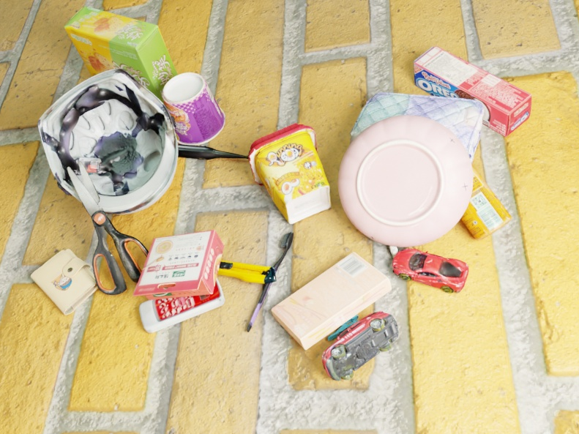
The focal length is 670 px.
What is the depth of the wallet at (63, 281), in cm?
114.5
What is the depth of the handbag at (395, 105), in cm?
108.7
